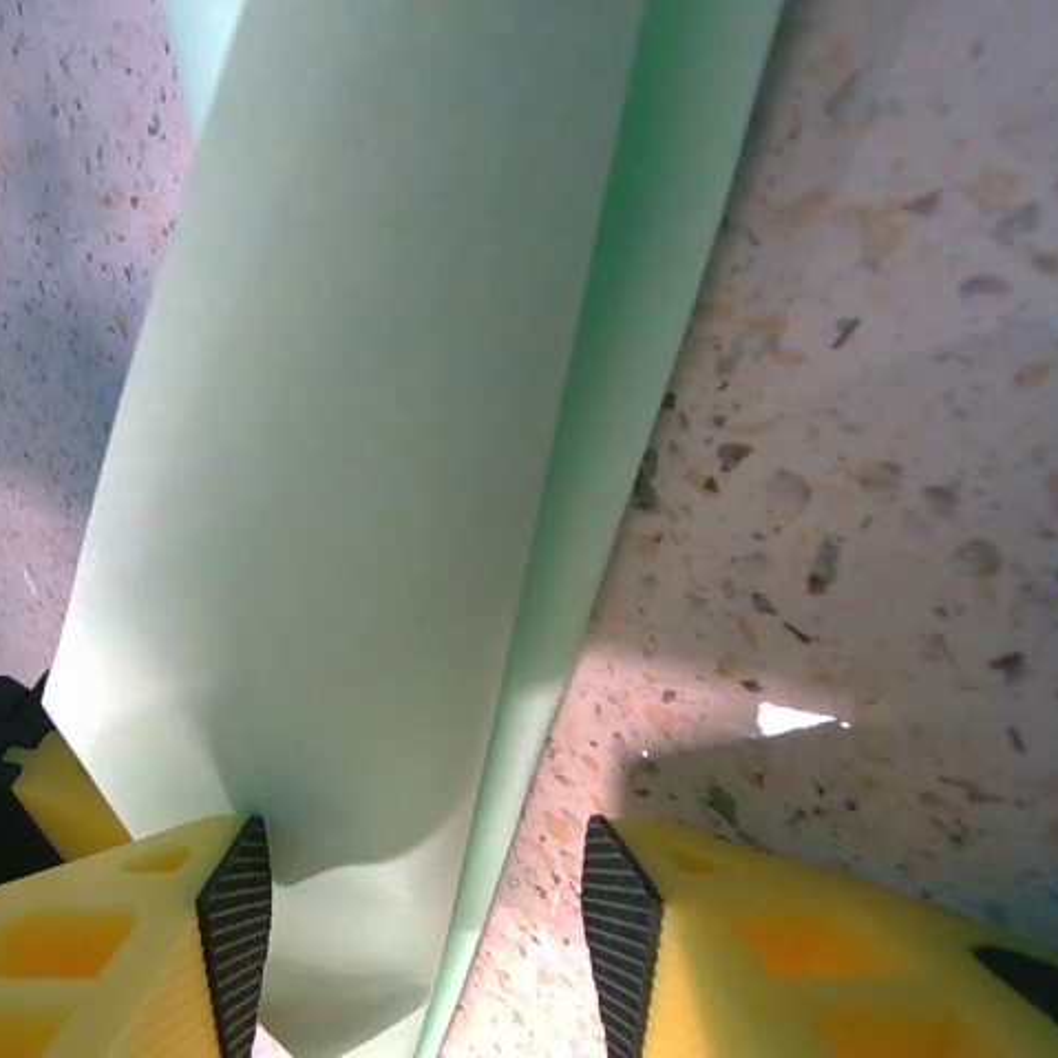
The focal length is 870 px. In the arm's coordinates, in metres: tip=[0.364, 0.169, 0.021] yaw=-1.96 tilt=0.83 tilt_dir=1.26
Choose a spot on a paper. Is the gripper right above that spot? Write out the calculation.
Paper: pixel (369, 438)
Where the gripper would land: (476, 822)
Error right in the picture: about -0.011 m
Error up in the picture: about 0.045 m
Picture right, in the arm's axes = (cos(yaw), sin(yaw)) = (cos(-1.96), sin(-1.96)) = (-0.379, -0.925)
Picture up, in the arm's axes = (-sin(yaw), cos(yaw)) = (0.925, -0.379)
Move = error right * picture right + error up * picture up = -0.011 * (-0.379, -0.925) + 0.045 * (0.925, -0.379) = (0.046, -0.007) m
Goal = tip + move = (0.364, 0.169) + (0.046, -0.007) = (0.410, 0.162) m
Length of the move = sqrt(0.046^2 + (-0.007)^2) = 0.047 m
Lined up (within 0.02 m)? 0.047 >= 0.02, so no
